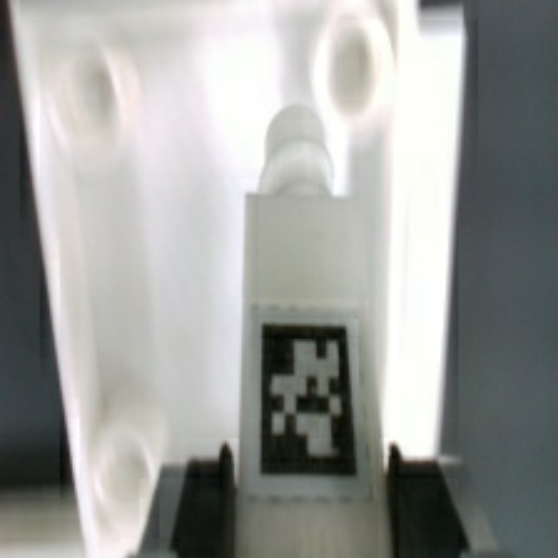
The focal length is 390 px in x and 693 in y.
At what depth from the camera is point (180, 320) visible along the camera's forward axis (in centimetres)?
21.5

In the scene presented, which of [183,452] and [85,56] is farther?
[183,452]

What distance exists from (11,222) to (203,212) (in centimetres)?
9.7

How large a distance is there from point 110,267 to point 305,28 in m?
0.121

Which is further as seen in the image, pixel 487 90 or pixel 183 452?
pixel 183 452

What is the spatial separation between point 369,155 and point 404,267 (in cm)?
3.9

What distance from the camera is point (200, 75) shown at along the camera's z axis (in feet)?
0.630

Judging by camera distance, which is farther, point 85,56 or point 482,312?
point 482,312

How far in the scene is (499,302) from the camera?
223mm

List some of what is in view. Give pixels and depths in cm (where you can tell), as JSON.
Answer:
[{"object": "leg", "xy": [305, 275]}, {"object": "tabletop", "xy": [150, 250], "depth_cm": 20.7}]

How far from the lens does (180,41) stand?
189 millimetres

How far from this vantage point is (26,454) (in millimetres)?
226

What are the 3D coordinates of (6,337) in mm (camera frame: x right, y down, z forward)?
(-149, 19, 212)

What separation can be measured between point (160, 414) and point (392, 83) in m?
0.161

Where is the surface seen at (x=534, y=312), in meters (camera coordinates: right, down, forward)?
(0.143, 0.012, 0.225)

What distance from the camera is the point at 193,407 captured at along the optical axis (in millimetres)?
225

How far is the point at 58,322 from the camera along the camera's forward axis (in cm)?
20.9

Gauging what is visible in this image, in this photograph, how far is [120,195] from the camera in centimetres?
20.1
